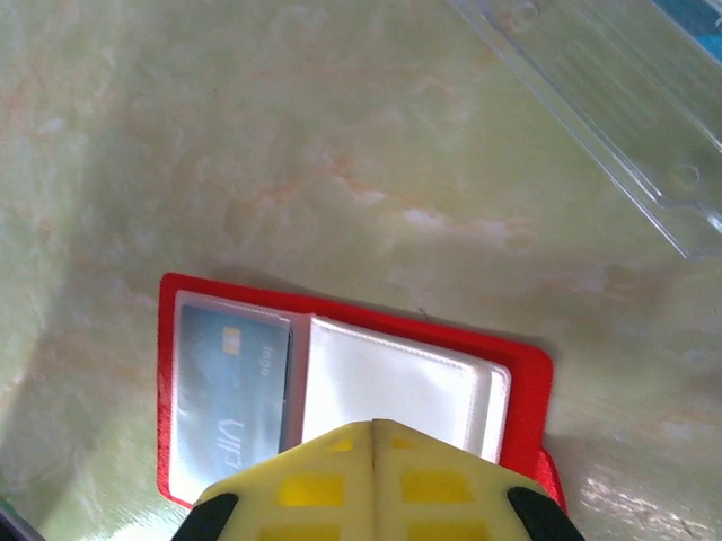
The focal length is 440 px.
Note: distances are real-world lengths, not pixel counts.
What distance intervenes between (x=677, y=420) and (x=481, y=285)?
62mm

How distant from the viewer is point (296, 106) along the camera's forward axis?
166 millimetres

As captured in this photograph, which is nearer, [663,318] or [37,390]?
[663,318]

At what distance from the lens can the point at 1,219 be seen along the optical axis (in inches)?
11.31

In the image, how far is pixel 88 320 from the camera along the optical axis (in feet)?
0.810

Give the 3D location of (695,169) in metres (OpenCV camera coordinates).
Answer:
(0.083, -0.026, 0.109)

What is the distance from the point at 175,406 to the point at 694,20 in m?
0.220

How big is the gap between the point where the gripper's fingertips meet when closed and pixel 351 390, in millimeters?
64

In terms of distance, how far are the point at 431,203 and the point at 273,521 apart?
10.7cm

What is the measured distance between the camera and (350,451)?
0.252 feet

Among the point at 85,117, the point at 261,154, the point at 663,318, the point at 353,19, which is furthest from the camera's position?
the point at 85,117

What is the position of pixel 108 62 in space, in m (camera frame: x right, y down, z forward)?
(-0.129, -0.106, 0.220)

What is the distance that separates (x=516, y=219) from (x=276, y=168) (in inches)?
3.69

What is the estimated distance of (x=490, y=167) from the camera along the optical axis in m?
0.133

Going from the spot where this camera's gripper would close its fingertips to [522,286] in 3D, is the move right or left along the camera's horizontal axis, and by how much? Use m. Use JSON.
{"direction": "right", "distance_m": 0.046}

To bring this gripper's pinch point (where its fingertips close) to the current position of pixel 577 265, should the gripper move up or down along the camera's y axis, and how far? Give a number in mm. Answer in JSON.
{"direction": "up", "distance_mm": 38}

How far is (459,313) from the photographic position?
142 millimetres

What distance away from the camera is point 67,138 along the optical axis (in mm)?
243

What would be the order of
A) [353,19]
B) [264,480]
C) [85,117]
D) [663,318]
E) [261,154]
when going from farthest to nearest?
[85,117]
[261,154]
[353,19]
[663,318]
[264,480]

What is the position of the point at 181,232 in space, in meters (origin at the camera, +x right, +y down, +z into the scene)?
(-0.085, -0.018, 0.203)

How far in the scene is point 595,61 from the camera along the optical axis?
11.8 centimetres

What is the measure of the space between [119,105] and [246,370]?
0.151 meters

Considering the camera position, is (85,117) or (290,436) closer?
(290,436)

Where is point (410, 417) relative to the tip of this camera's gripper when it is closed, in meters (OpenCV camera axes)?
(0.013, 0.012, 0.052)

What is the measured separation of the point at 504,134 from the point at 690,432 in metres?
0.095

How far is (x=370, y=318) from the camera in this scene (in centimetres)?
15.5

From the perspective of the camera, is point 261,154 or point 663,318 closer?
point 663,318
